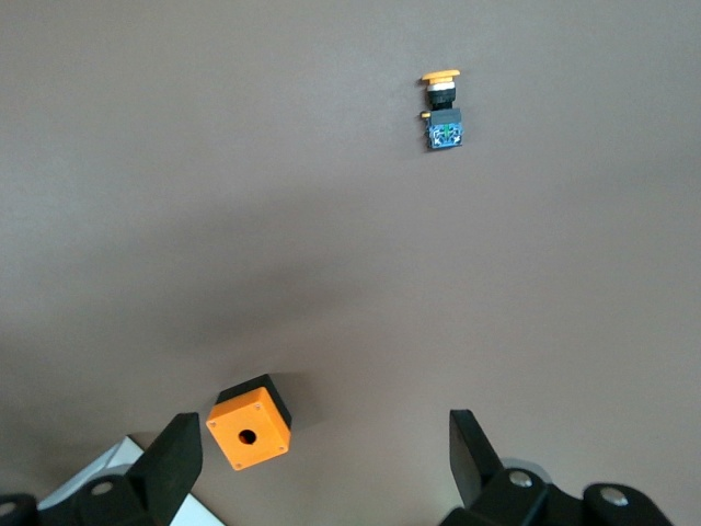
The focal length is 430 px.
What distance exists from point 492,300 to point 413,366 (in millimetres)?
132

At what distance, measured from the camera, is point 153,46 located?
437mm

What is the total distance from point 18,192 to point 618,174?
2.260ft

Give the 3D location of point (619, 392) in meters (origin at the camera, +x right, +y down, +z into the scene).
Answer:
(0.366, 0.176, 0.577)

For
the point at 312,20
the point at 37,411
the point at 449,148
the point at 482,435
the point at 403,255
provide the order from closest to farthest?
the point at 482,435 → the point at 312,20 → the point at 449,148 → the point at 403,255 → the point at 37,411

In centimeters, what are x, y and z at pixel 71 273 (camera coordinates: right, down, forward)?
(-33.5, 1.0, 50.0)

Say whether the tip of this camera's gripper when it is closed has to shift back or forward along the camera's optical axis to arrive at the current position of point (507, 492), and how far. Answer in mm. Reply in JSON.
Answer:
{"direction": "back", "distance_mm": 64}

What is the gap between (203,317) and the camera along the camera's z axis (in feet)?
1.712

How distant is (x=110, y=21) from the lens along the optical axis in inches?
16.87

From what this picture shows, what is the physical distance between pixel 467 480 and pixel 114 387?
54.4 centimetres

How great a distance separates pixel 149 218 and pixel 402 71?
328 millimetres

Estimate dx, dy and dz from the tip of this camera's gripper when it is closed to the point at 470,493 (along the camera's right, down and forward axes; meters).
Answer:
(0.047, 0.011, -0.035)

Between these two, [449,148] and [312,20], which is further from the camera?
[449,148]

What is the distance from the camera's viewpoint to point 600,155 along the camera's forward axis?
19.13 inches

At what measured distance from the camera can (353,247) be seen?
0.505 metres

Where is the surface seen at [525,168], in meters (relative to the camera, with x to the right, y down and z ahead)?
(0.199, -0.111, 0.487)

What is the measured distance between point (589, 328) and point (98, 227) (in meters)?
0.619

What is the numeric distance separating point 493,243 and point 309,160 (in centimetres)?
23.9

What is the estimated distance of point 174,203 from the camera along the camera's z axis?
0.482 m

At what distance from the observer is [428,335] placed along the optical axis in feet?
1.775

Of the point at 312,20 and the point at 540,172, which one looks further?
the point at 540,172

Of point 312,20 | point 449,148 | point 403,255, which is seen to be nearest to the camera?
point 312,20

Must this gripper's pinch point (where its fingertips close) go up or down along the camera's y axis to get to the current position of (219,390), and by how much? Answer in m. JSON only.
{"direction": "down", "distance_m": 0.104}

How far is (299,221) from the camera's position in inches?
19.44

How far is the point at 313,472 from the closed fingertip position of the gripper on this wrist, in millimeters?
490

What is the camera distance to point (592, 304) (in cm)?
53.8

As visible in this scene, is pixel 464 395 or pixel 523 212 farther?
pixel 464 395
